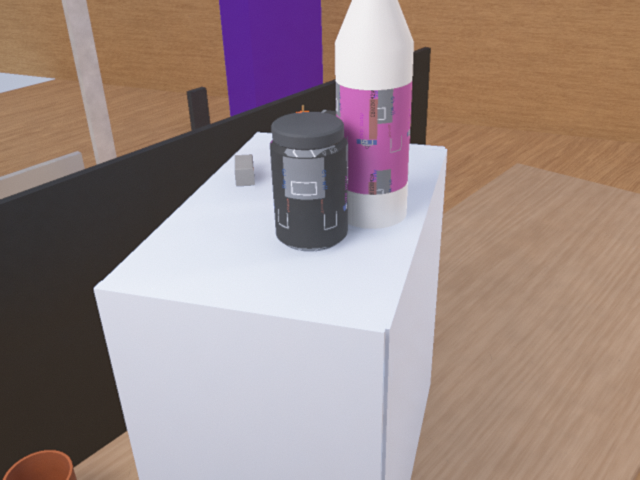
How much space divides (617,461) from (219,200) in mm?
680

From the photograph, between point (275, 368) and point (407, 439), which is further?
point (407, 439)

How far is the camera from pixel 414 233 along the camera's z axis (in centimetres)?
68.1

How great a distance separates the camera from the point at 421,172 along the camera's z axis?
81.7 cm

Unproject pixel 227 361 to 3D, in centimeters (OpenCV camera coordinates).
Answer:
(-8.6, 11.2, 60.3)

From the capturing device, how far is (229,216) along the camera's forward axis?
0.73 m

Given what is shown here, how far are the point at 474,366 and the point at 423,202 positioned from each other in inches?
19.15

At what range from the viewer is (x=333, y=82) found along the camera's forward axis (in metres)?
1.65

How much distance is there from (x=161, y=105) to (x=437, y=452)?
4017 mm

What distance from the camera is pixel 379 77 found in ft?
2.01

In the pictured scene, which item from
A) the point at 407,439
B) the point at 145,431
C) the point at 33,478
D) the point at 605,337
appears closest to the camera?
the point at 145,431

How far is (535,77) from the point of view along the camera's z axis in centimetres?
375.6

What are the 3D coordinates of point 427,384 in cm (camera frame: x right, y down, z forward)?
(17.0, 22.8, 102.8)

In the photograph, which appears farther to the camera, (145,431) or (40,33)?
(40,33)

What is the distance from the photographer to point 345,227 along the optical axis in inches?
26.00

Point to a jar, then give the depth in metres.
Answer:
(309, 180), 0.610 metres

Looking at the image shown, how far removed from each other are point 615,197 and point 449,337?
766 mm

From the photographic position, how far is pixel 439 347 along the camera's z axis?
3.849 feet
